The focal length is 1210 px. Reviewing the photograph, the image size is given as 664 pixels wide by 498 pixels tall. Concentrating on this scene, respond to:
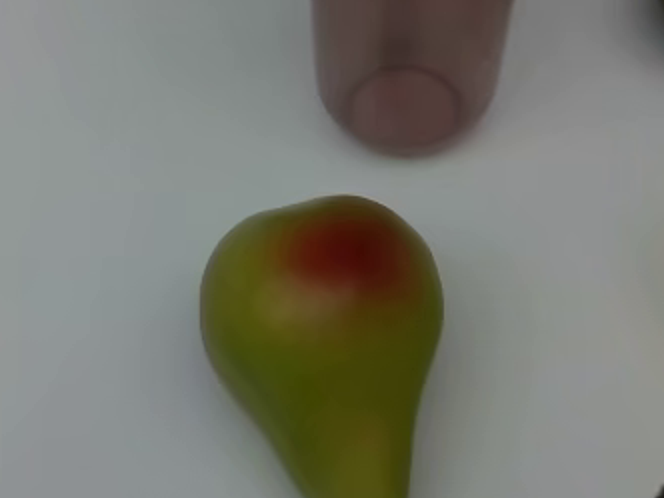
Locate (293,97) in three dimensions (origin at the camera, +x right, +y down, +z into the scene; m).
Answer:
(-0.015, -0.057, 0.456)

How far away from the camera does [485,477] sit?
0.370 metres

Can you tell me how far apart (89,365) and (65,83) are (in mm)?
124

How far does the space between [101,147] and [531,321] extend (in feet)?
0.542

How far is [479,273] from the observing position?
16.21 inches

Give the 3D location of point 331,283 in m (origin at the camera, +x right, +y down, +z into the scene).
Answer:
(0.000, 0.009, 0.337)

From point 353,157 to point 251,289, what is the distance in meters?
0.113

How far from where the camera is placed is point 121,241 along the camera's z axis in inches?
16.38

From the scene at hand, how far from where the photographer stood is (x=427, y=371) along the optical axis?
13.91 inches

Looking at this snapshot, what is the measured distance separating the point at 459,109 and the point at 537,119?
0.147 ft

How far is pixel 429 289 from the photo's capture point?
35.1 cm

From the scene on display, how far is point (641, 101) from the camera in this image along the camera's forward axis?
1.497ft

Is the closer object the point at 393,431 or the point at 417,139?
the point at 393,431

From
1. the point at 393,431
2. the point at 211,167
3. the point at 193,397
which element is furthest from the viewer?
the point at 211,167

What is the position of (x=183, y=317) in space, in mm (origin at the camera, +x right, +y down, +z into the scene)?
(-49, 23, 400)

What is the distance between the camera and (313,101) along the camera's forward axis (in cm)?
45.5

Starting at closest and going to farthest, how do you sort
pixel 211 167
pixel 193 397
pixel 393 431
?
pixel 393 431 < pixel 193 397 < pixel 211 167

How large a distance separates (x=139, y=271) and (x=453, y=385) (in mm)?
112

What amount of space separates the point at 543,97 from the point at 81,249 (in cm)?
17.9

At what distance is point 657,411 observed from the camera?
1.259 ft

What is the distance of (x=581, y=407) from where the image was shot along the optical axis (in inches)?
15.13

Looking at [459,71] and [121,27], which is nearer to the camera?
[459,71]

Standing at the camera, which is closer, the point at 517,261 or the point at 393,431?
the point at 393,431
